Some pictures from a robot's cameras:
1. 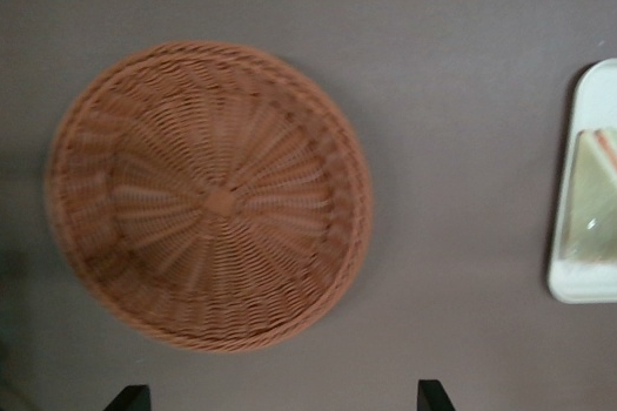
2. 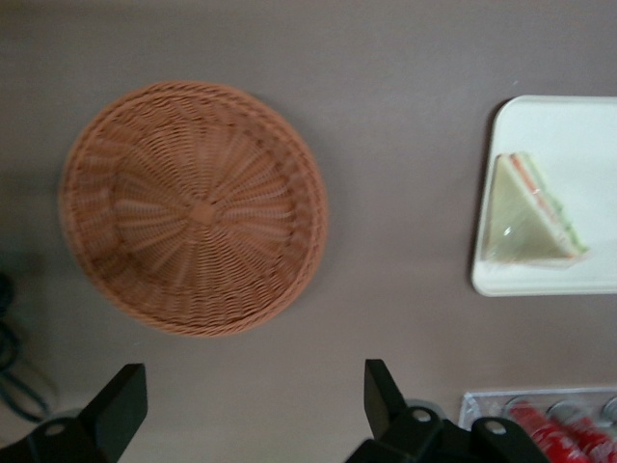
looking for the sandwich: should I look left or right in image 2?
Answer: right
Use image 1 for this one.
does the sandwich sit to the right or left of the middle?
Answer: right
